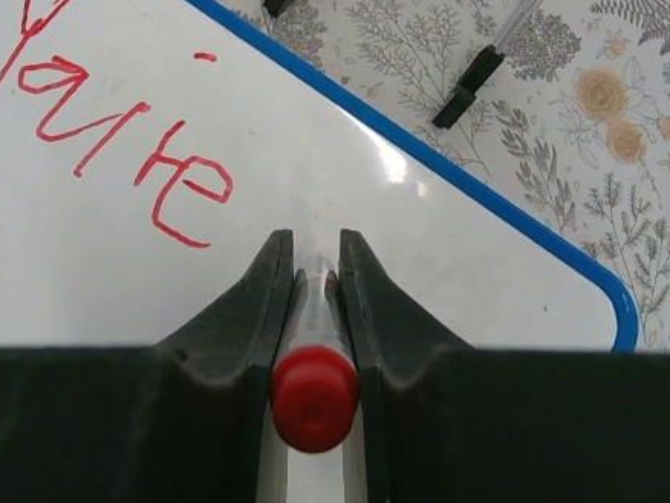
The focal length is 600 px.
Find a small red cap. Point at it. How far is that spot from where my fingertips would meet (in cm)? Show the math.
Where the fingertips would meet: at (319, 243), depth ≈ 14.9 cm
Small red cap: at (315, 381), depth ≈ 7.1 cm
Ahead = object depth − fingertip depth = 7.1 − 14.9 = -7.8 cm
Right of the fingertips ≈ 0.0 cm
Down from the fingertips ≈ 0.6 cm
Total distance = √(ahead² + right² + down²) = √((-7.8)² + 0.0² + 0.6²) = 7.8 cm
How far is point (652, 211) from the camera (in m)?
0.440
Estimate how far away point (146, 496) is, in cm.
3.9
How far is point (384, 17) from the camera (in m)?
0.462
